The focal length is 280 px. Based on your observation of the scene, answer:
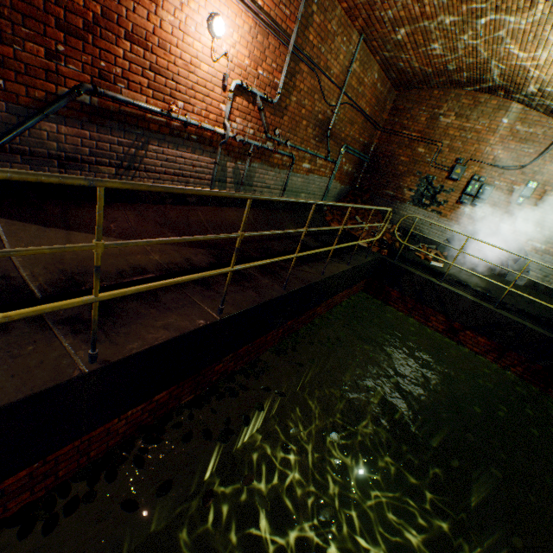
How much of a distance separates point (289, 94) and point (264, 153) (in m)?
1.16

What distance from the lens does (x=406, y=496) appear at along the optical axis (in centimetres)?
693

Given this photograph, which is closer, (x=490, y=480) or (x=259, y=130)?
(x=259, y=130)

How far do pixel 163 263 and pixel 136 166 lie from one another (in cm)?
151

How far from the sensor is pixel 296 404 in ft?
26.1

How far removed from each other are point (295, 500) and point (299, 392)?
8.21ft

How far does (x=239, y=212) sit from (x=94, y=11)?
10.6ft

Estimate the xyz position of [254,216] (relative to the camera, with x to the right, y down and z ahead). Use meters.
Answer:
(-0.46, -1.25, 5.76)

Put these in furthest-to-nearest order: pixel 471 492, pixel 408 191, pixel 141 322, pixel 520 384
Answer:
pixel 408 191 → pixel 471 492 → pixel 520 384 → pixel 141 322

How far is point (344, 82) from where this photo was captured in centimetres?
646

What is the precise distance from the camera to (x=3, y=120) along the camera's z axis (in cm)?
264

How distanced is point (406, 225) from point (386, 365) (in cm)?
464

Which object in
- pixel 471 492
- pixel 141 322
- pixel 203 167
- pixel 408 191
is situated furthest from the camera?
pixel 408 191

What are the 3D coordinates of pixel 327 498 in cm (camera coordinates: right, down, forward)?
(122, 525, 655)

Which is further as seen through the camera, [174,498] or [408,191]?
[408,191]

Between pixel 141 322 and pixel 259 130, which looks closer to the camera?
pixel 141 322

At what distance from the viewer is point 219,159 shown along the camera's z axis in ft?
15.3

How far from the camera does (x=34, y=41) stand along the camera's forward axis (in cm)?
255

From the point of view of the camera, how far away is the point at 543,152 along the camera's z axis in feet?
23.6

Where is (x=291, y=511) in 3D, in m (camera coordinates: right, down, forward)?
(0.33, 5.12, 6.01)

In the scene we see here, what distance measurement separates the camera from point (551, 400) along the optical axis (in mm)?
6004

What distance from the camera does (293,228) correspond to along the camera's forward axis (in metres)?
6.57

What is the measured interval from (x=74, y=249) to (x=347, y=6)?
6.69 metres
